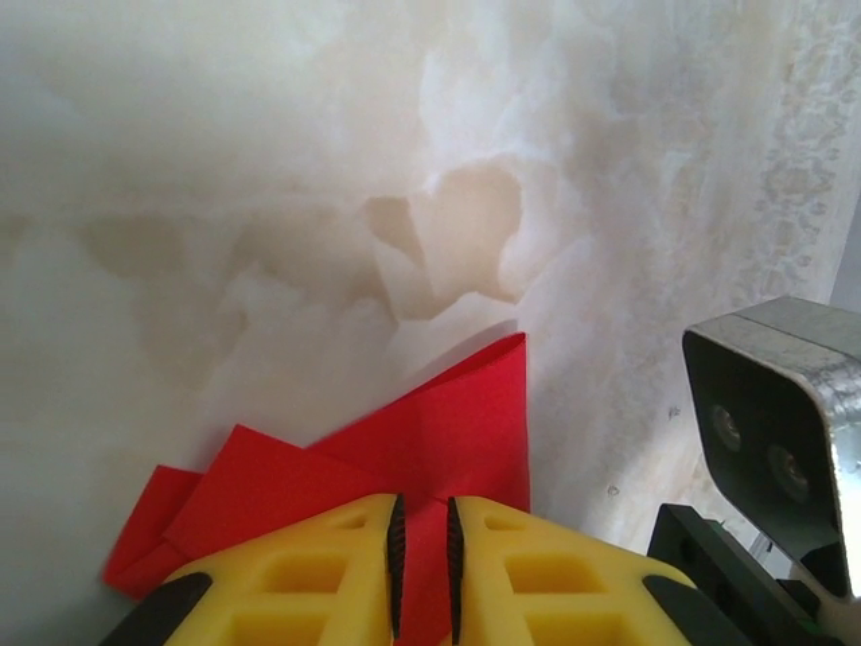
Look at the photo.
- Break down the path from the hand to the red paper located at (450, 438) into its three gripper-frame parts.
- 0.4 cm to the right, 0.9 cm up, 1.2 cm forward
